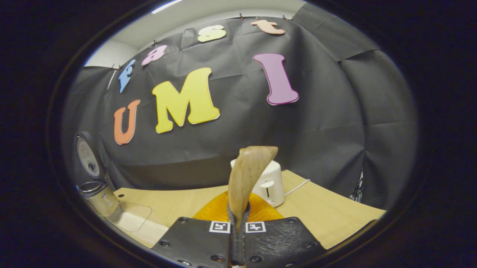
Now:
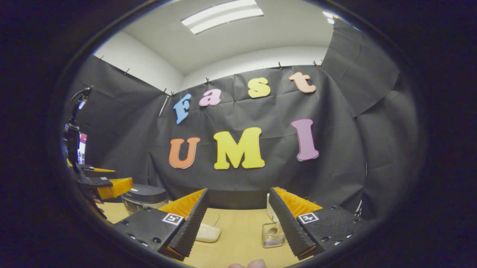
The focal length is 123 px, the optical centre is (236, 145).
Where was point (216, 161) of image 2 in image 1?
[157, 123]
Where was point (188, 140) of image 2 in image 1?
[129, 105]
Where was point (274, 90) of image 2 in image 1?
[231, 33]
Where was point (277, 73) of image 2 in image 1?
[237, 21]
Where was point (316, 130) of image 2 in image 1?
[291, 67]
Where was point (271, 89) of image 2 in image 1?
[227, 32]
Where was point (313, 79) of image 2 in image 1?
[281, 26]
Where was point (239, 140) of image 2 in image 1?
[182, 87]
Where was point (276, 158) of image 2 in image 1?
[236, 103]
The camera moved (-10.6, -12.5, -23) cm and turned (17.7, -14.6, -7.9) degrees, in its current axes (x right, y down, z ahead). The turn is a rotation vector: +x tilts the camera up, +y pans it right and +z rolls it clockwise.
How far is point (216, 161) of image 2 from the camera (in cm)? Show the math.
Same point in image 1: (157, 123)
Lens distortion: too large to triangulate
Depth by eye ≈ 85.5 cm
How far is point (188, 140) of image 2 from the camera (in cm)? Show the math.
Same point in image 1: (129, 105)
Lens distortion: too large to triangulate
Depth by eye ≈ 99.8 cm
